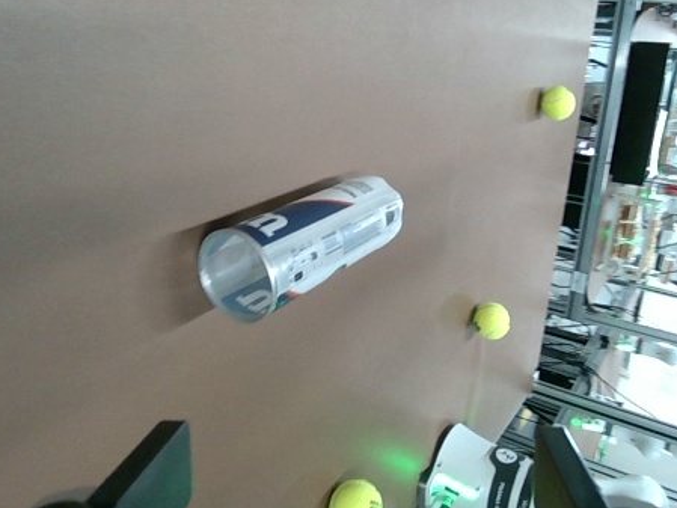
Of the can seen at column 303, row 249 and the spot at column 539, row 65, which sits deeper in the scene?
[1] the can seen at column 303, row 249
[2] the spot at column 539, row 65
[2]

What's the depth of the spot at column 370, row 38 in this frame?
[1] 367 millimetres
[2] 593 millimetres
[2]

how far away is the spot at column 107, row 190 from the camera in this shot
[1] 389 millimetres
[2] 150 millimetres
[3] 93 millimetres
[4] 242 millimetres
[1]

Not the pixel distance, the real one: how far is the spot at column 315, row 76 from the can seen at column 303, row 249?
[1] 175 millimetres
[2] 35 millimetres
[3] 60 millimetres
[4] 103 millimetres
[1]

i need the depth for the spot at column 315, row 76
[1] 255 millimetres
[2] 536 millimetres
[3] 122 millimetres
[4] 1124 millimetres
[2]

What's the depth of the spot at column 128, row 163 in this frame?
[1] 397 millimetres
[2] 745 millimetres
[1]

